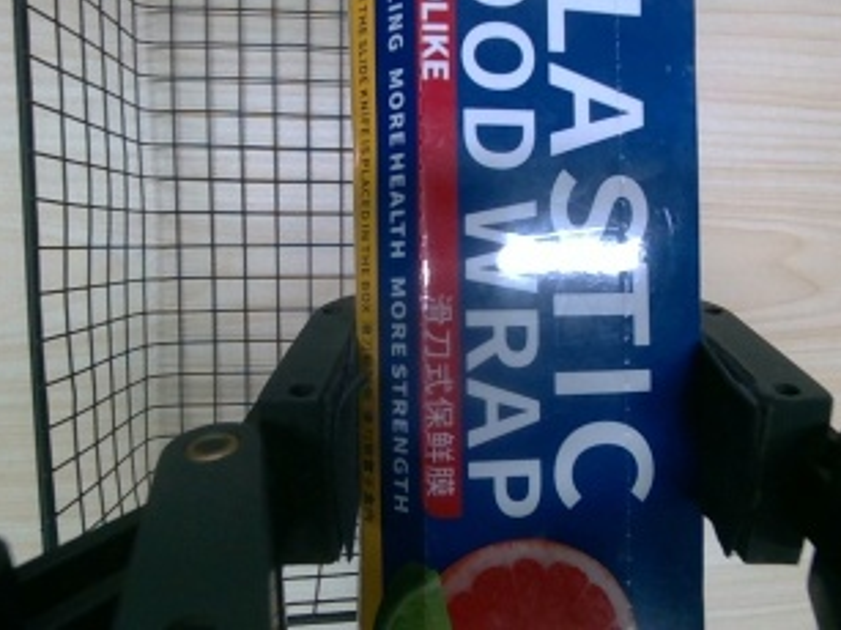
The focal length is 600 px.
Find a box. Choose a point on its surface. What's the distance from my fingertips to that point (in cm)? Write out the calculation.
Where the fingertips would meet: pixel (508, 341), depth ≈ 11.4 cm
Box: pixel (527, 223), depth ≈ 8.1 cm
Forward = object depth - fingertip depth = 8.1 - 11.4 = -3.3 cm
Right of the fingertips ≈ 0.0 cm
Down from the fingertips ≈ -1.8 cm
Total distance = sqrt(forward^2 + right^2 + down^2) = sqrt((-3.3)^2 + 0.0^2 + (-1.8)^2) = 3.8 cm
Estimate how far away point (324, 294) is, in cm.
24.6
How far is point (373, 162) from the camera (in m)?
0.082
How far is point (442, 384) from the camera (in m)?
0.078
